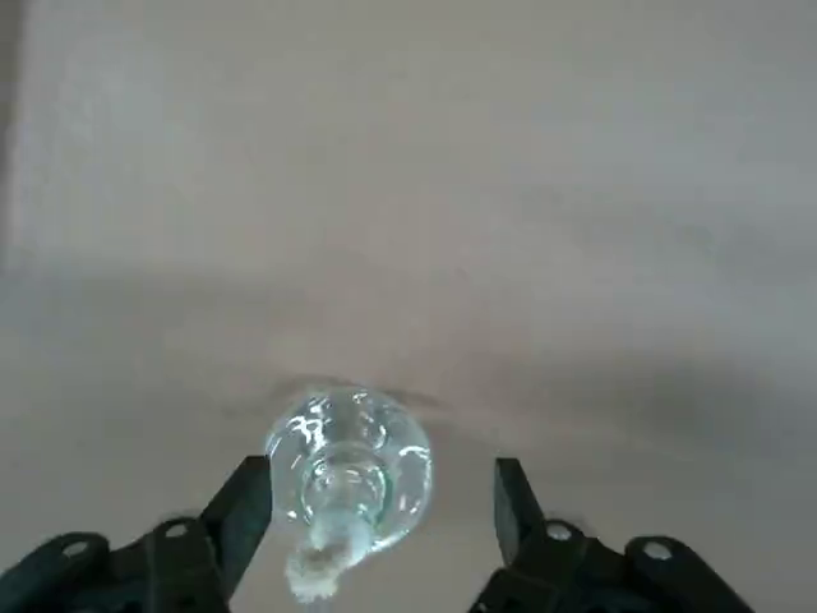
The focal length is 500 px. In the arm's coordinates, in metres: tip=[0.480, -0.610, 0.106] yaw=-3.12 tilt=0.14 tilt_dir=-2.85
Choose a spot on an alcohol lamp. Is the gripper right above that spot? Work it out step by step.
Alcohol lamp: at (347, 475)
Going straight down, the gripper lands at: (372, 400)
Error right in the image ≈ -0.011 m
Error up in the image ≈ -0.022 m
Image right, in the arm's axes = (cos(yaw), sin(yaw)) = (cos(-3.12), sin(-3.12)) = (-1.000, -0.022)
Image up, in the arm's axes = (-sin(yaw), cos(yaw)) = (0.022, -1.000)
Move = error right × image right + error up × image up = -0.011 × (-1.000, -0.022) + (-0.022) × (0.022, -1.000) = (0.011, 0.022) m
Goal = tip + move = (0.480, -0.610) + (0.011, 0.022) = (0.491, -0.588) m
Distance to move = √(0.011² + 0.022²) = 0.025 m
Lined up (within 0.02 m)? 0.025 ≥ 0.02, so no
